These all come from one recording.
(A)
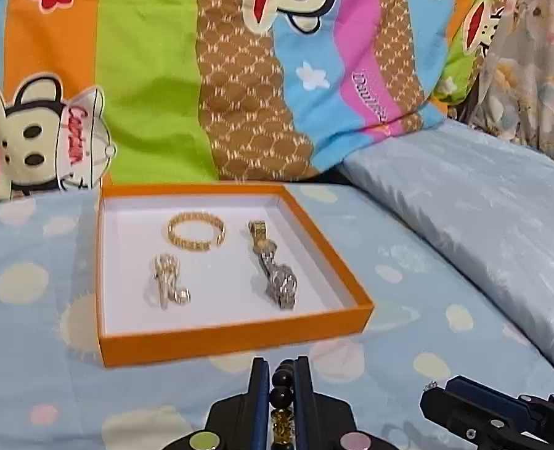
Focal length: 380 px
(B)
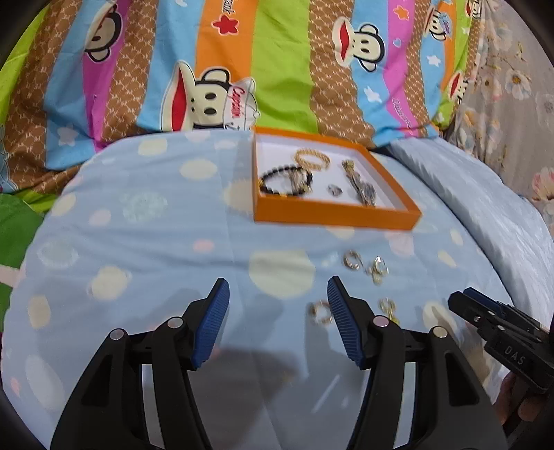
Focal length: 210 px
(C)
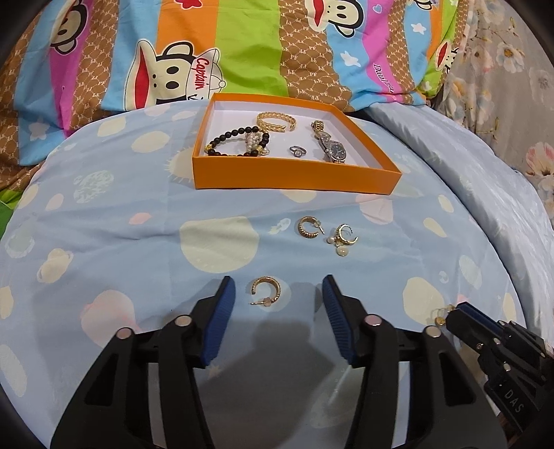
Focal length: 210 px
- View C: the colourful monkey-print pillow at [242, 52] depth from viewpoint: 0.34 m
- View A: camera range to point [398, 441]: 0.22 m
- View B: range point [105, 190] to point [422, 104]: 0.93 m
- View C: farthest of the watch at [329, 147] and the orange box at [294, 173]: the watch
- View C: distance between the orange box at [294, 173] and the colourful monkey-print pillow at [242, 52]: 0.37 m
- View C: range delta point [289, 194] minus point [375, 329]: 0.12 m
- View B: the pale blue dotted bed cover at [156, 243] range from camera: 0.17 m
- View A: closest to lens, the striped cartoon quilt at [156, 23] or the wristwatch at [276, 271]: the wristwatch
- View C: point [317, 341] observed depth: 0.11 m
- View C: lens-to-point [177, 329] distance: 0.07 m
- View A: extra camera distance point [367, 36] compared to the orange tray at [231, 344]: 0.44 m
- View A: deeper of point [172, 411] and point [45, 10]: point [45, 10]
